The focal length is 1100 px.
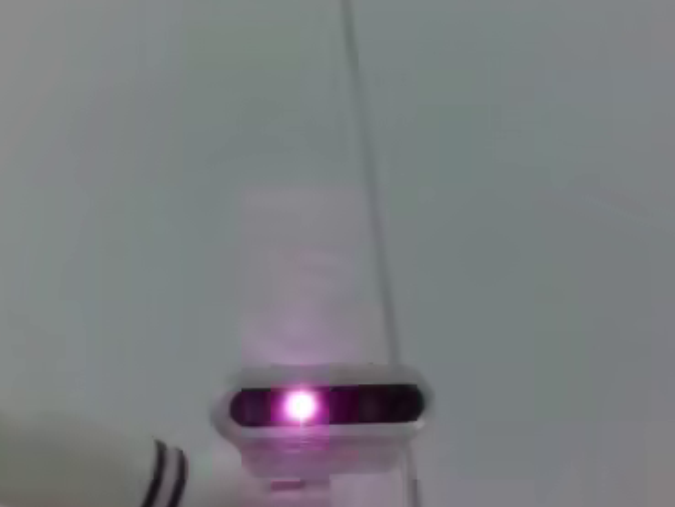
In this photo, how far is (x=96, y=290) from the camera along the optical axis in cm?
76.3

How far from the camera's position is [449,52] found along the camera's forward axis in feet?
2.573

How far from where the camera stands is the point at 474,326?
78.9 cm

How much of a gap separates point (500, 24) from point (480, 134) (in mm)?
78

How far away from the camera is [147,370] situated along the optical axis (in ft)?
2.516

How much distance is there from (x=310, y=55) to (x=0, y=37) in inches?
8.31

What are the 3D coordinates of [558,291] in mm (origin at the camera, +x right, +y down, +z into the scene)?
(158, 28, 794)

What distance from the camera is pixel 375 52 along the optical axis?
0.780 m

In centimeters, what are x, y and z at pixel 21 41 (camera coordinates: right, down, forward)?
(-21.6, -14.5, 75.8)

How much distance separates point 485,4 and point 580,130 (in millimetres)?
112

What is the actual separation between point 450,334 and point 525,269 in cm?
7.0

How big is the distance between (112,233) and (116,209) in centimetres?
1.7

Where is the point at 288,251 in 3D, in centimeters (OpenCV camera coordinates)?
(-3.5, -0.1, 77.6)

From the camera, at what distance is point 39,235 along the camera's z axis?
76.0 centimetres

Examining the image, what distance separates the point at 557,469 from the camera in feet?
2.603

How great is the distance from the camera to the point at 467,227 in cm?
78.7

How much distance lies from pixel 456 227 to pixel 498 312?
0.221 ft

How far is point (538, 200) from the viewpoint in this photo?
79.1cm
